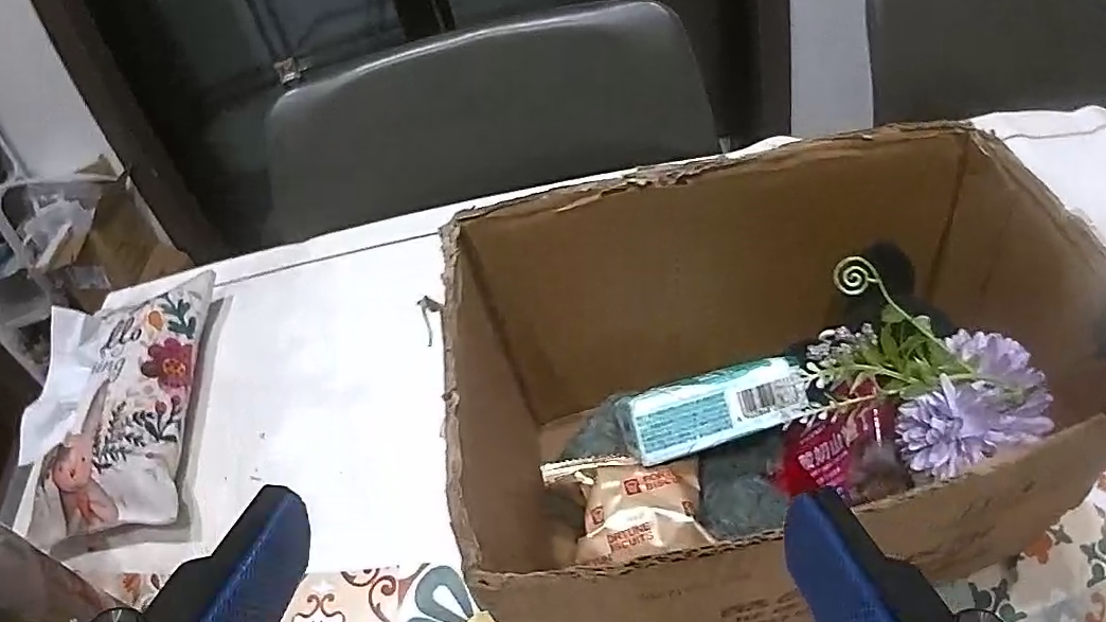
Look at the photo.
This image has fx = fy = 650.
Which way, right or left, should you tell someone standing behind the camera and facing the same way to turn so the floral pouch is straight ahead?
left

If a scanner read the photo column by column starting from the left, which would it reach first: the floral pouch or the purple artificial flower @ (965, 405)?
the floral pouch

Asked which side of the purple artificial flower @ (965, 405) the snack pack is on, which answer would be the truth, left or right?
left

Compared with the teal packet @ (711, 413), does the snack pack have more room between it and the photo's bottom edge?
no

